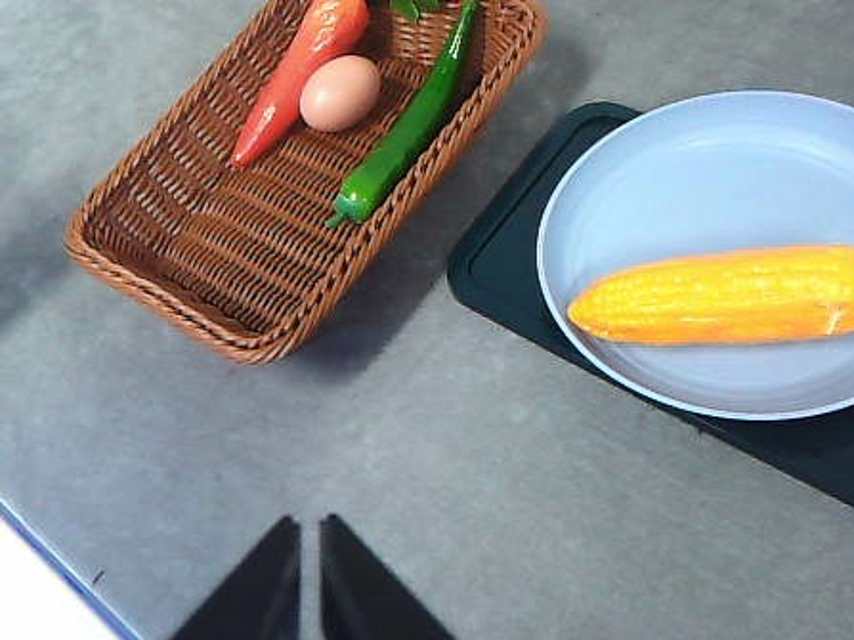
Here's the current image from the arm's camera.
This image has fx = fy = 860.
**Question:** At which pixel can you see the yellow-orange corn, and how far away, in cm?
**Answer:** (x=728, y=297), 40.3 centimetres

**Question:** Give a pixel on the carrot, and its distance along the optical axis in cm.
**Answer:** (x=295, y=64), 56.6 centimetres

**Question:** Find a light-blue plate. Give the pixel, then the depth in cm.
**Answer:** (x=673, y=165), 48.6 centimetres

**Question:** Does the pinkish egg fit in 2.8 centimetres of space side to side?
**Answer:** no

